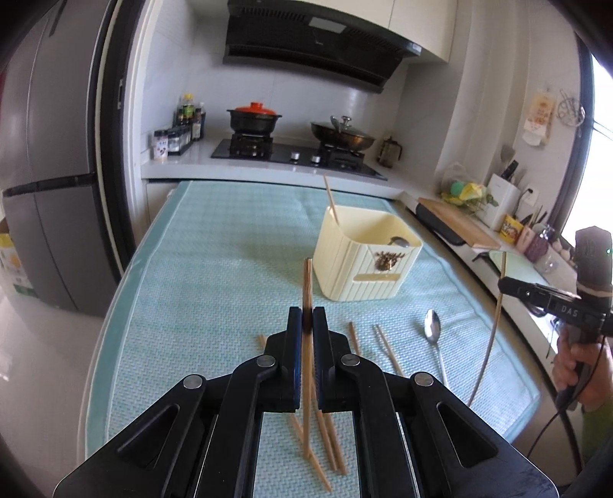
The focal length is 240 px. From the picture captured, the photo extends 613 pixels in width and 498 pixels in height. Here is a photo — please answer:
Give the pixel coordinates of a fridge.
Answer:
(50, 161)

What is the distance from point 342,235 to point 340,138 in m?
0.751

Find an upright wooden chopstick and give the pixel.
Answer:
(307, 284)

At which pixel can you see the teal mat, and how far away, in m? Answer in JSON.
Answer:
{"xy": [215, 268], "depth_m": 0.412}

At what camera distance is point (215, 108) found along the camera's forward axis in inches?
40.78

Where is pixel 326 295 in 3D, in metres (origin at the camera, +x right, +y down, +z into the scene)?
(0.038, 0.073, 0.411)

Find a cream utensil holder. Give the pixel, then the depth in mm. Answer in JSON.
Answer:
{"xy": [364, 261], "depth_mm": 359}

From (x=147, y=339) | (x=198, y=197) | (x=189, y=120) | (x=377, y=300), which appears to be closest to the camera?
(x=147, y=339)

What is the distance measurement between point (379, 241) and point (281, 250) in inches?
8.26

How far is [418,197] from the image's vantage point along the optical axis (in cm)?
83.0

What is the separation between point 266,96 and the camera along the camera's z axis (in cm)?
106.5

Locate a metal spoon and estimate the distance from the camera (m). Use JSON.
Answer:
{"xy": [433, 330], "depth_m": 0.367}

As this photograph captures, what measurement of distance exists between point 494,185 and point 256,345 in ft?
3.868

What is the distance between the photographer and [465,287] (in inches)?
20.71

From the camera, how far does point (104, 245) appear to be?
2.274 feet

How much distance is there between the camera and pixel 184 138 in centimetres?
83.1

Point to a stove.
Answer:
(291,153)

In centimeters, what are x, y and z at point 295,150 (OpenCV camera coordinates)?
(-4.3, -50.9, 109.6)

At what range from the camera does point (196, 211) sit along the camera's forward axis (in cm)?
56.6

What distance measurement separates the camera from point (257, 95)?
3.454ft

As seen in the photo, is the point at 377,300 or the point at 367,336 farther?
the point at 377,300

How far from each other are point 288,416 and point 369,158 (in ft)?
4.845

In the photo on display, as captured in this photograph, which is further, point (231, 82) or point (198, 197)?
point (231, 82)
